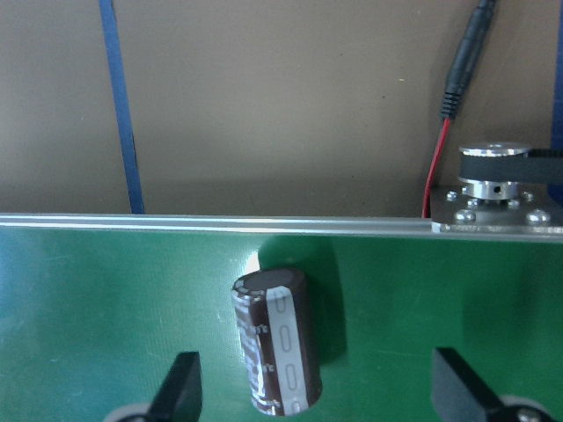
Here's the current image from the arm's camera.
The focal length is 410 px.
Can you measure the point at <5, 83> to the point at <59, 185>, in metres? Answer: around 0.078 m
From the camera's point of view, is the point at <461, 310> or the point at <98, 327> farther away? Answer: the point at <98, 327>
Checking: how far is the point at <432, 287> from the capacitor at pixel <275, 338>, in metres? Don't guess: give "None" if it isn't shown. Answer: around 0.064 m
